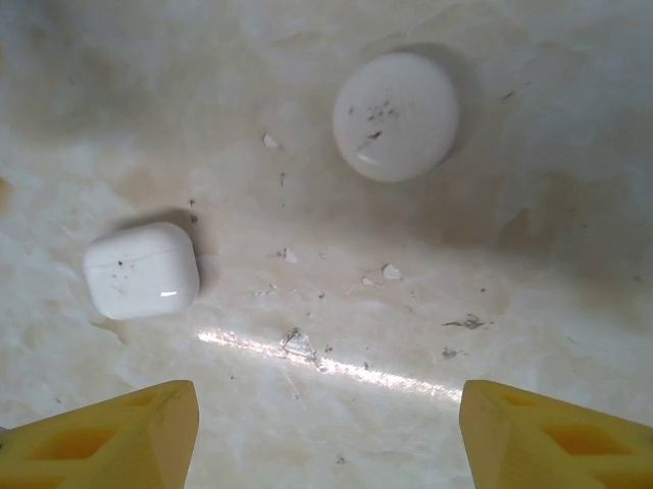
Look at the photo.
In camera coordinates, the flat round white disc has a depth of 15.1 centimeters.
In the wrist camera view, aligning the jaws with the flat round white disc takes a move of 2.6 centimeters to the right and 5.2 centimeters up.
